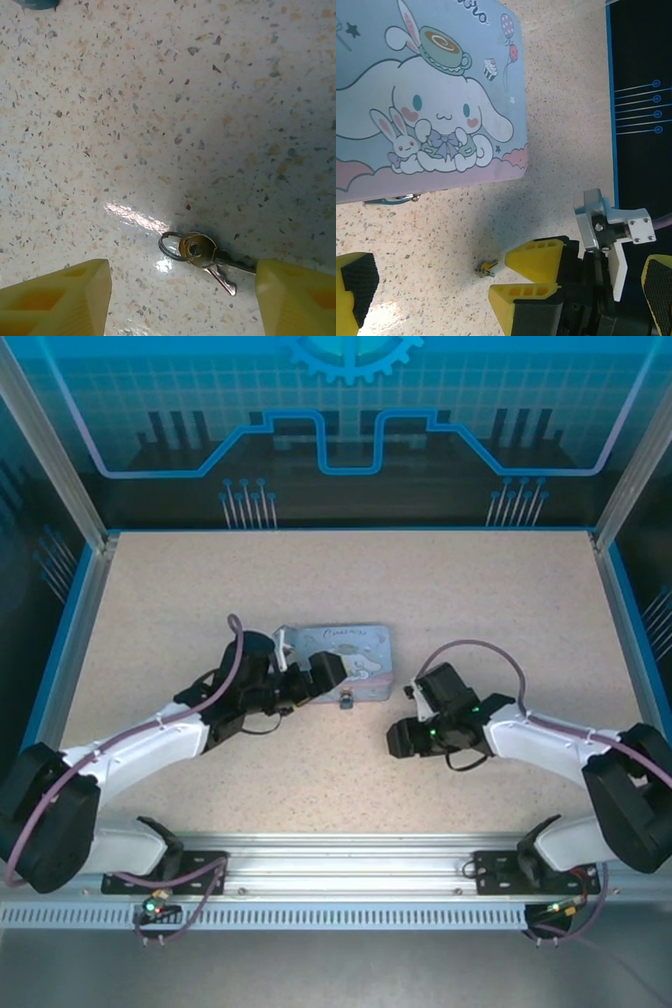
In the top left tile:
The approach depth from the fingertips to the key at <199, 250> is about 1.6 cm.
To be in line with the key at <199, 250>, the fingertips should slide 0.7 cm right.
